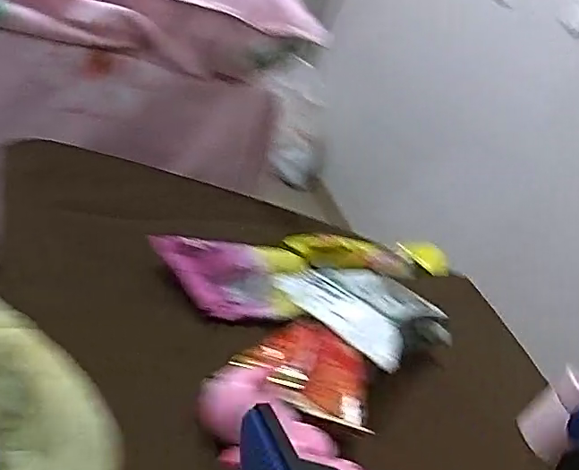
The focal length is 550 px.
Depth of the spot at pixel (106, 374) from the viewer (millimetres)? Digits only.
228
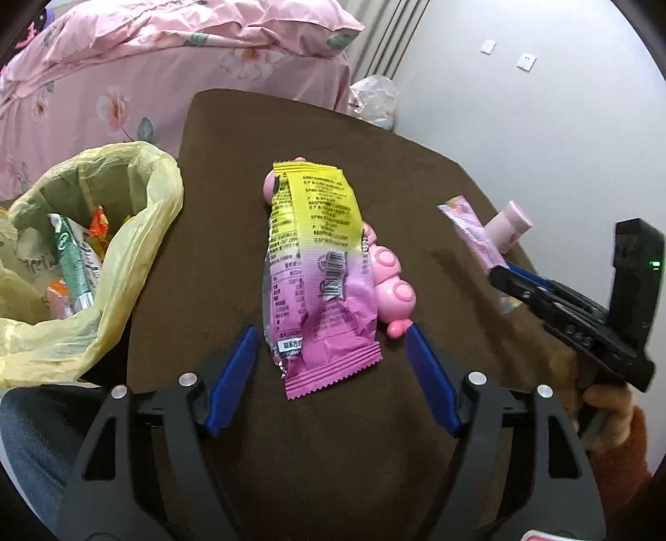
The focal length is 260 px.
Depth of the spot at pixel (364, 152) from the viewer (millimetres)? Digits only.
317
